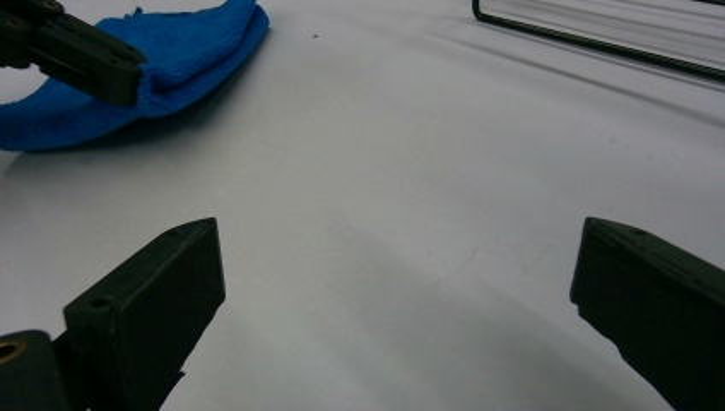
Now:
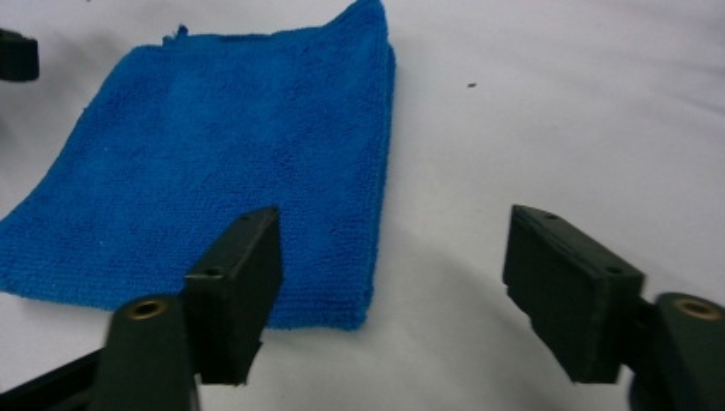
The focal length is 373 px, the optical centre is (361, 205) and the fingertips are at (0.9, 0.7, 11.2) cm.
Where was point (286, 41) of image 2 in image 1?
[201, 15]
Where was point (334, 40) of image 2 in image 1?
[226, 13]
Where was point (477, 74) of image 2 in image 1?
[321, 29]
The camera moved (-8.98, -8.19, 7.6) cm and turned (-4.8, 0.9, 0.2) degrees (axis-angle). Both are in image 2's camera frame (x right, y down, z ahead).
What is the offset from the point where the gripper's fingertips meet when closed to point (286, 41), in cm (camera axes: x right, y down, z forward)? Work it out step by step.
In image 1: (201, 15)
Lens distortion: small
Corrected for the turn = (201, 15) rotated by (4.8, -0.9, -0.2) degrees = (185, -27)
Disparity in x = 185 - 286 = -101 px
Pixels from centre = 185 - 361 = -176 px
Depth = (focal length * move right - pixels from centre * move ahead) / disparity = (373 * (-8.98) - (-176) * 7.6) / (-101) = (-3349.54 - (-1337.6)) / (-101) = -2011.94 / (-101) = 19.9 cm
Right of the camera = (x - centre x) * depth / focal length = (286 - 361) * 19.9 / 373 = -4.0 cm
Down from the camera = (y - centre y) * depth / focal length = (41 - 205) * 19.9 / 373 = -8.7 cm
From the fingertips = (right, down, depth) - fingertips = (-4.0, -8.7, 19.9) - (0.9, 0.7, 11.2) = (-4.9, -9.4, 8.7) cm
Between the fingers? no
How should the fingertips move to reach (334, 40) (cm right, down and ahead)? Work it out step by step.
In image 1: (226, 13)
Lens distortion: small
Corrected for the turn = (226, 13) rotated by (4.8, -0.9, -0.2) degrees = (212, -29)
Disparity in x = 212 - 334 = -122 px
Pixels from centre = 212 - 361 = -149 px
Depth = (focal length * move right - pixels from centre * move ahead) / disparity = (373 * (-8.98) - (-149) * 7.6) / (-122) = (-3349.54 - (-1132.4)) / (-122) = -2217.14 / (-122) = 18.2 cm
Right of the camera = (x - centre x) * depth / focal length = (334 - 361) * 18.2 / 373 = -1.3 cm
Down from the camera = (y - centre y) * depth / focal length = (40 - 205) * 18.2 / 373 = -8.1 cm
From the fingertips = (right, down, depth) - fingertips = (-1.3, -8.1, 18.2) - (0.9, 0.7, 11.2) = (-2.2, -8.8, 7.0) cm
Between the fingers? no
